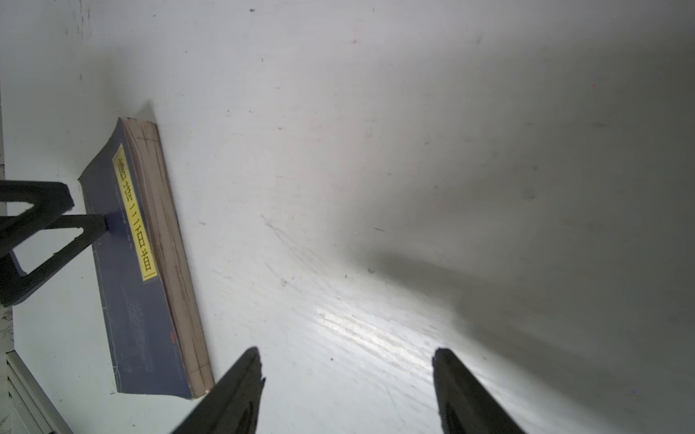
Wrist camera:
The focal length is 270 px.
Which of these is closer to the viewer: the spot at (329, 196) or the spot at (512, 211)? Use a full sentence.

Between the spot at (329, 196) and the spot at (512, 211), the one closer to the camera is the spot at (512, 211).

Which of these is closer to the viewer: the spot at (305, 11) or the spot at (515, 18)? Use a full sentence.

Between the spot at (305, 11) and the spot at (515, 18), the one closer to the camera is the spot at (515, 18).

The spot at (417, 206) is how far from the camera? Round it. Use a full sentence.

The range from the camera to the spot at (417, 206) is 4 inches.

Would you say the spot at (599, 57) or the spot at (492, 349) is farther from the camera? Use a full sentence.

Given the spot at (599, 57) and the spot at (492, 349), the farther one from the lens is the spot at (492, 349).

Estimate, in the real 3D scene, the distance from the spot at (329, 196) to the spot at (512, 211). Round it. Use a full sentence.

As the crow flies, the spot at (329, 196) to the spot at (512, 211) is 3 inches.

distance from the spot at (417, 206) to the spot at (599, 57)? Round it. Use a full sentence.

The 3D distance between the spot at (417, 206) and the spot at (599, 57) comes to 3 inches.

How far is the spot at (515, 18) from the spot at (492, 349)? Round it. Use a full sentence.

Measured in 3D, the distance from the spot at (515, 18) to the spot at (492, 349) is 4 inches.

